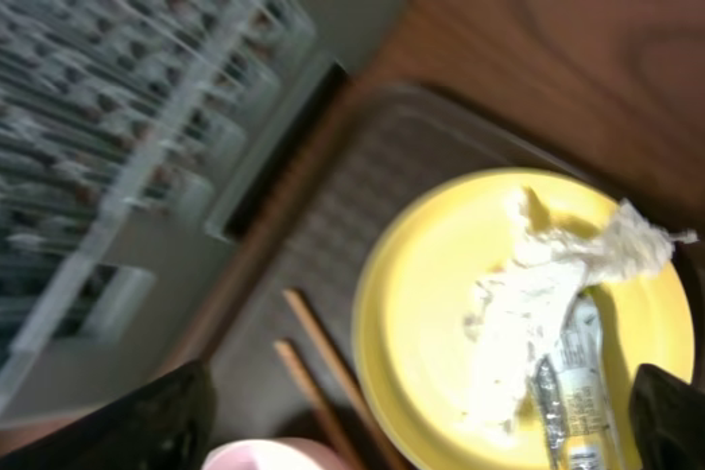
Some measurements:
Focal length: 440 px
end effector centering move for the dish rack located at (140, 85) = left 23 cm, then up 4 cm
lens-to-dish rack distance = 36 cm
the plate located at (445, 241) fingertip range = 18 cm
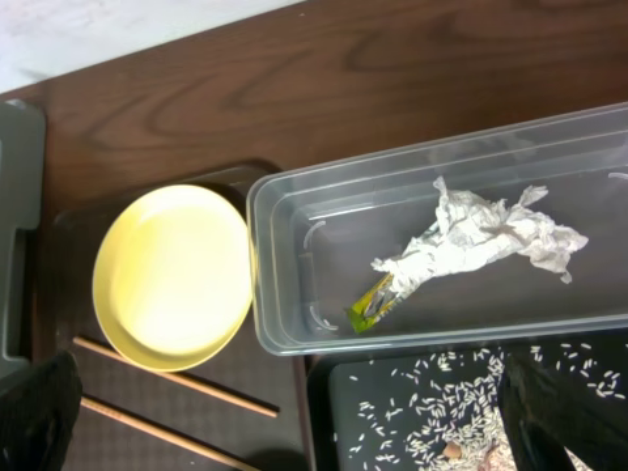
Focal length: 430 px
lens-to-bowl located at (173, 285) distance = 44 cm
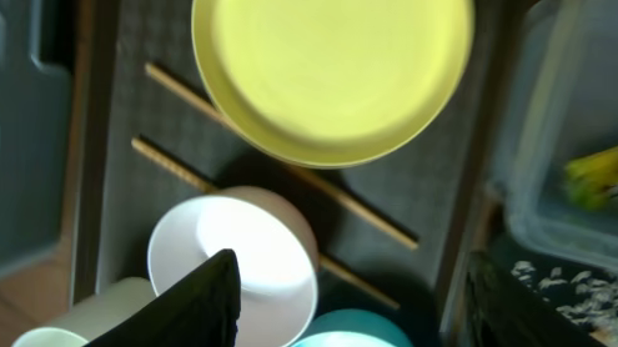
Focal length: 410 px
lens-to-bowl located at (244, 220) distance = 31 cm
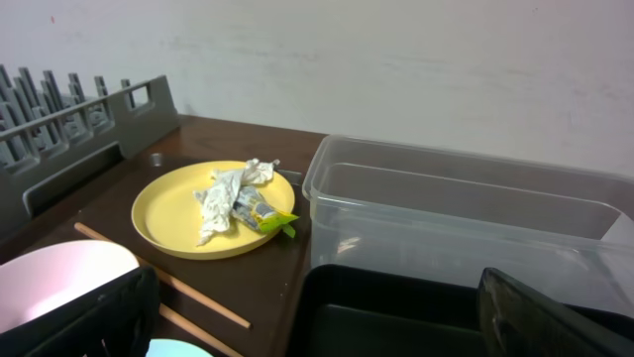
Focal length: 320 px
lens-to-white napkin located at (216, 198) distance = 37 cm
